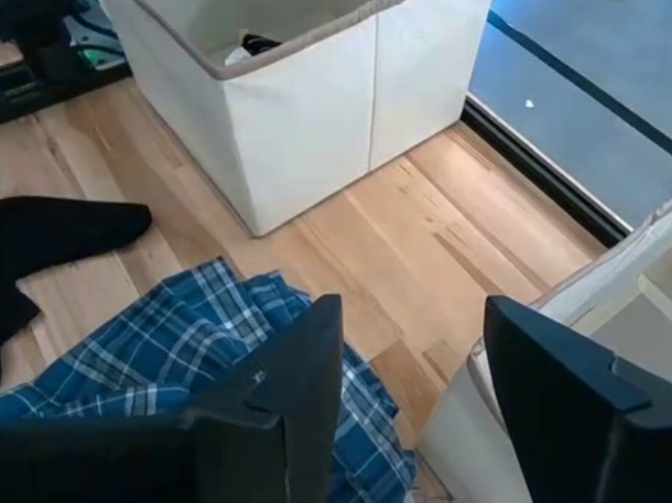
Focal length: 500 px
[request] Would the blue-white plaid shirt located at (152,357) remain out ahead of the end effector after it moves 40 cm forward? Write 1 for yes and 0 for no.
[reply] 0
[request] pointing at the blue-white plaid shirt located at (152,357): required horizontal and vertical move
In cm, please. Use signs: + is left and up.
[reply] (17.7, -15.9)
